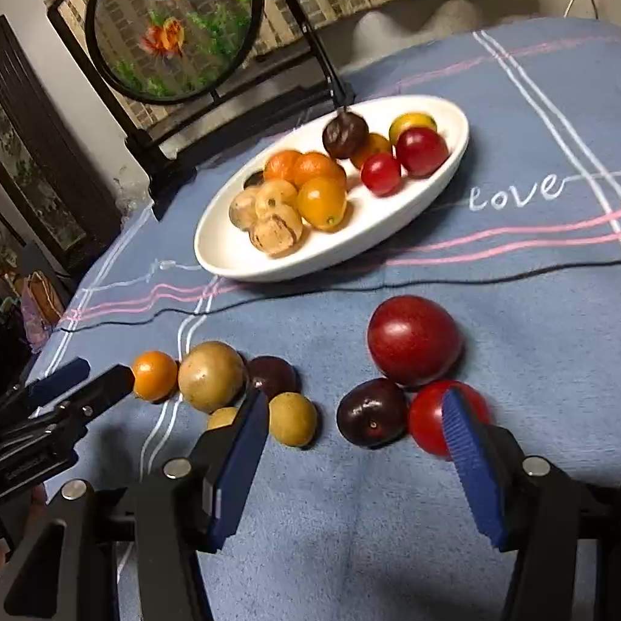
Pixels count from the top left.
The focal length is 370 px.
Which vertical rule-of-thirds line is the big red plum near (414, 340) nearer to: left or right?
right
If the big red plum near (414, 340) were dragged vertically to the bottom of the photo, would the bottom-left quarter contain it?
no
